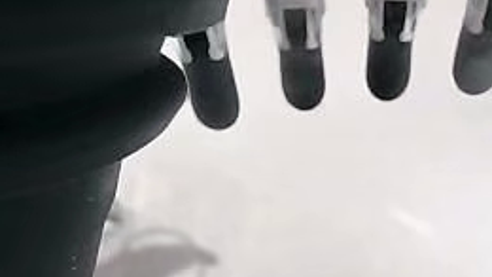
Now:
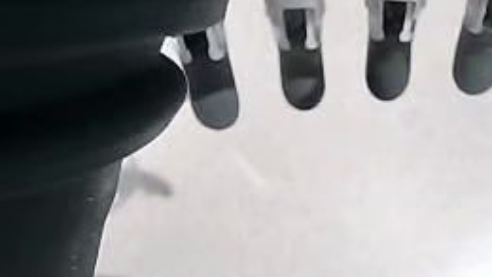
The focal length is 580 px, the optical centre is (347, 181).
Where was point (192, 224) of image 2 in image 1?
[338, 269]
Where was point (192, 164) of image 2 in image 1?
[324, 215]
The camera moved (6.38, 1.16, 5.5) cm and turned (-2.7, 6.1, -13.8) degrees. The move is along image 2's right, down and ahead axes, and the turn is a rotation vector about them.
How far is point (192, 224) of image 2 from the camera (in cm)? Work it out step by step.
In image 1: (338, 269)
Lens distortion: small
Corrected for the turn = (338, 269) rotated by (2.7, -6.1, 13.8) degrees = (259, 230)
Shift in x = 259 − 192 = 67 px
Pixels from centre = 259 − 347 = -88 px
Depth = (focal length × move right − pixels from centre × move ahead) / shift = (580 × 6.38 − (-88) × 5.5) / 67 = (3700.4 − (-484)) / 67 = 4184.4 / 67 = 62.5 cm
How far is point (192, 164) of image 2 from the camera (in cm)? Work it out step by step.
In image 1: (324, 215)
Lens distortion: small
Corrected for the turn = (324, 215) rotated by (2.7, -6.1, 13.8) degrees = (258, 174)
Shift in x = 258 − 192 = 66 px
Pixels from centre = 258 − 347 = -89 px
Depth = (focal length × move right − pixels from centre × move ahead) / shift = (580 × 6.38 − (-89) × 5.5) / 66 = (3700.4 − (-489.5)) / 66 = 4189.9 / 66 = 63.5 cm
